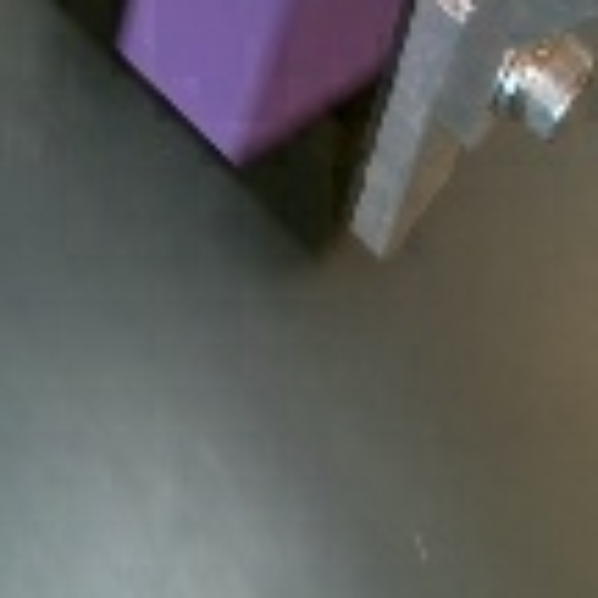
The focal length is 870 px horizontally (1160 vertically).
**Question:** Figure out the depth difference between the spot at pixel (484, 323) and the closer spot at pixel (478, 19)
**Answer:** 4.8 inches

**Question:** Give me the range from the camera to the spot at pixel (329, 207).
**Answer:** 8.6 inches

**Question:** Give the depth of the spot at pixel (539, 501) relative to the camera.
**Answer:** 8.6 inches

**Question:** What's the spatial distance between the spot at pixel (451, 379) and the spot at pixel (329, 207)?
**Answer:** 1.7 inches

